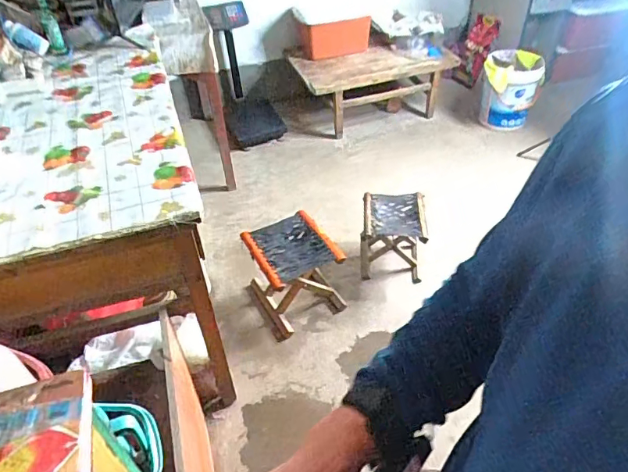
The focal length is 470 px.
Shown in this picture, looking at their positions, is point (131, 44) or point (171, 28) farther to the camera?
point (171, 28)

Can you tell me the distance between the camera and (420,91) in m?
2.582

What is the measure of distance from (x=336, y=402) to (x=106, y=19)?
1.620 m

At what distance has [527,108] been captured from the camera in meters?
2.579

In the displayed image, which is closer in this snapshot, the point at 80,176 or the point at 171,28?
the point at 80,176

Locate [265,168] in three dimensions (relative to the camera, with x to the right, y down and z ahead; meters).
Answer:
(-0.253, -0.351, 2.418)

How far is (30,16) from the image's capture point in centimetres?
159.7

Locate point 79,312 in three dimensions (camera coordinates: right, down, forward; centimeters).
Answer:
(-57.3, 18.6, 113.8)

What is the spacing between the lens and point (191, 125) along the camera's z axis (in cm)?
267.1

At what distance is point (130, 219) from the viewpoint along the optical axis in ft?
3.413

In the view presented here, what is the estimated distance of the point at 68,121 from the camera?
1.356 m

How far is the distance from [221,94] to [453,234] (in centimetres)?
137.2

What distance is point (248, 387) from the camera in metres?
1.590

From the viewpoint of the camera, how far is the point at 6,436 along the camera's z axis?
517mm

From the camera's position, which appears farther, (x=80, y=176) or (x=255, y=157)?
(x=255, y=157)

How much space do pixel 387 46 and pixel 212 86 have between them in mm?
944

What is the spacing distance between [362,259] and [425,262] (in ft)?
0.839

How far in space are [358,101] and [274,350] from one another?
4.682ft

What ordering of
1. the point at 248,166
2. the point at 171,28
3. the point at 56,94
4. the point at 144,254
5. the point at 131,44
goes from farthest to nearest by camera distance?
the point at 248,166 → the point at 171,28 → the point at 131,44 → the point at 56,94 → the point at 144,254

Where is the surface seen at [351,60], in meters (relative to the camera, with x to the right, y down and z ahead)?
(0.190, -0.879, 2.337)

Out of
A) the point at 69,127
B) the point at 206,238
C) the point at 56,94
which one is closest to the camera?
the point at 69,127

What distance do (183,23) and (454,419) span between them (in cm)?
187.8

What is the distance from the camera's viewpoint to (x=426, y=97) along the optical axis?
2598 mm
